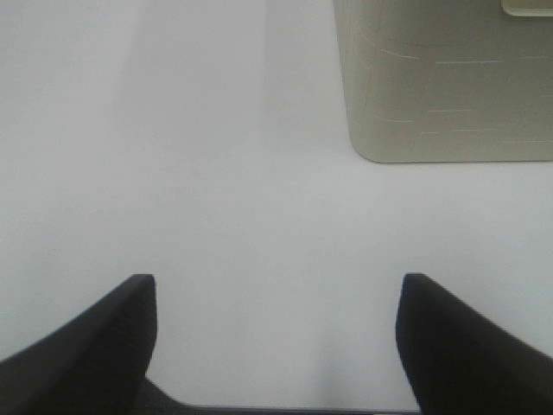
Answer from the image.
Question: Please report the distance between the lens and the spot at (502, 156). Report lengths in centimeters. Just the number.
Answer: 39.3

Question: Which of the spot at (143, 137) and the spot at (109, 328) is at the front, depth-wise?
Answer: spot at (109, 328)

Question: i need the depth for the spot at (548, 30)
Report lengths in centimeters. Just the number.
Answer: 27.5

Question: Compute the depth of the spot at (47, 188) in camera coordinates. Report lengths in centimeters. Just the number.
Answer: 39.8

